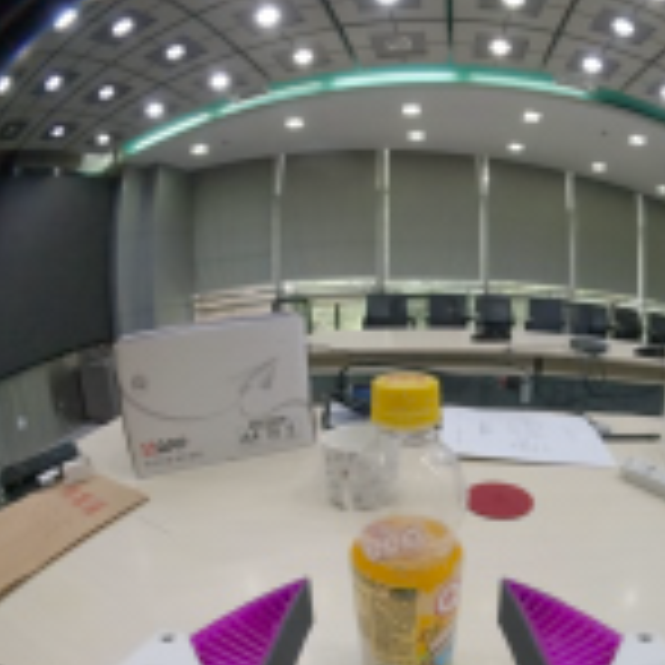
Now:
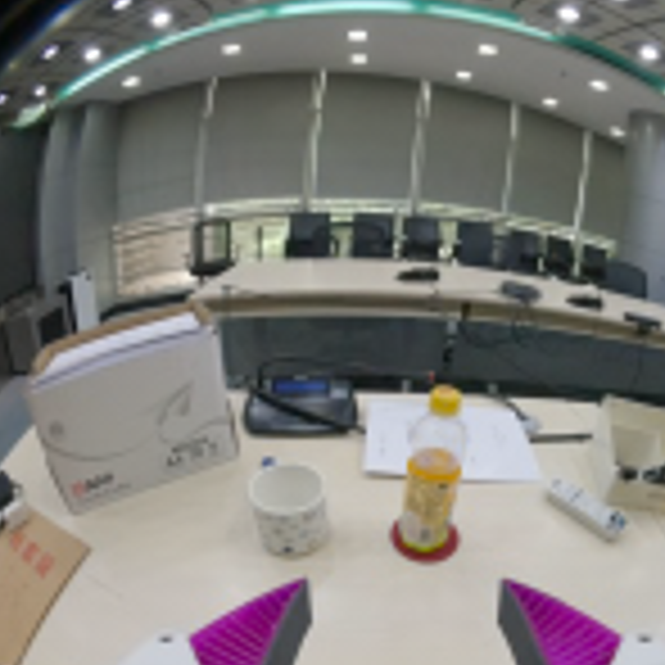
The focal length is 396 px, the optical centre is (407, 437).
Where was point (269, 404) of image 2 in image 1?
[347, 407]
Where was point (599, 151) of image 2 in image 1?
[651, 213]
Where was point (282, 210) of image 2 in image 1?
[359, 291]
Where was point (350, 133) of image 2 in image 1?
[418, 213]
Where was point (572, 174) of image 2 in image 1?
[630, 240]
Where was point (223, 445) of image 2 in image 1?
[301, 428]
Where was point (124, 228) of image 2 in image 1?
[204, 298]
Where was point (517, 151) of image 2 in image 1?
[576, 222]
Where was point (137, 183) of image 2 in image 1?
[215, 255]
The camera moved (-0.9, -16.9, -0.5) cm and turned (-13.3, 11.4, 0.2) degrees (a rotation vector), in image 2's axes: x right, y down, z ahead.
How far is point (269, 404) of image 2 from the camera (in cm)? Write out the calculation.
In image 1: (347, 407)
Lens distortion: too large to triangulate
Estimated depth ~ 70.1 cm
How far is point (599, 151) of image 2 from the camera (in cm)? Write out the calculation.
In image 1: (651, 213)
Lens distortion: too large to triangulate
Estimated depth ~ 443.0 cm
